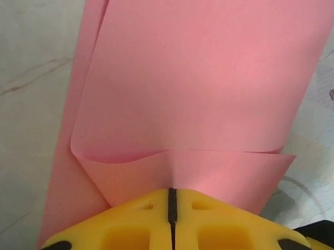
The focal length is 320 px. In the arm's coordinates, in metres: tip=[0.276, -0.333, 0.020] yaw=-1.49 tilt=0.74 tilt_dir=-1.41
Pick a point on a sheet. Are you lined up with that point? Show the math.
Sheet: at (223, 36)
Going straight down, the gripper lands at: (166, 201)
Gap right in the image ~ 0.020 m
Gap up in the image ~ 0.047 m
Image right, in the arm's axes = (cos(yaw), sin(yaw)) = (cos(-1.49), sin(-1.49)) = (0.081, -0.997)
Image up, in the arm's axes = (-sin(yaw), cos(yaw)) = (0.997, 0.081)
Move = gap right * image right + gap up * image up = 0.020 * (0.081, -0.997) + 0.047 * (0.997, 0.081) = (0.048, -0.016) m
Goal = tip + move = (0.276, -0.333) + (0.048, -0.016) = (0.324, -0.349) m
Length of the move = sqrt(0.048**2 + (-0.016)**2) = 0.051 m
Lined up (within 0.02 m)? 0.051 >= 0.02, so no
